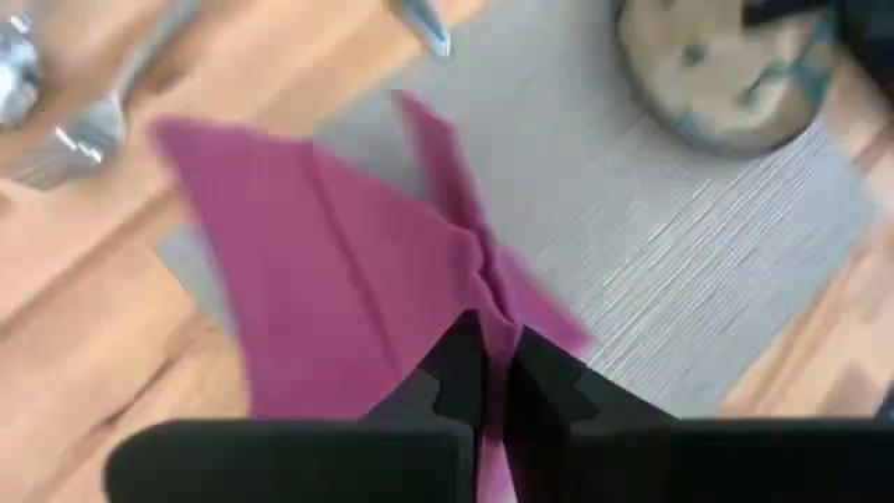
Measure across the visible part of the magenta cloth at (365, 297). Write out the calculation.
Actual size ≈ 18.9 cm
Endpoints: (239, 340), (506, 250)
Apparent size = √((506 − 239)² + (340 − 250)²) = 282 px
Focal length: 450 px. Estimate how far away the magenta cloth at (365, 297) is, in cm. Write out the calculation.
Distance from the camera = focal length × actual size / apparent size = 450 × 18.9 / 282 = 30.2 cm
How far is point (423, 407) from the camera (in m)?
0.062
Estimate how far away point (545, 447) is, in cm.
6.7
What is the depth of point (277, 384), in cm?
28.7
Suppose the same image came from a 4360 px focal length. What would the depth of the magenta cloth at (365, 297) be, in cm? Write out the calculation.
Distance from the camera = focal length × actual size / apparent size = 4360 × 18.9 / 282 = 292.2 cm
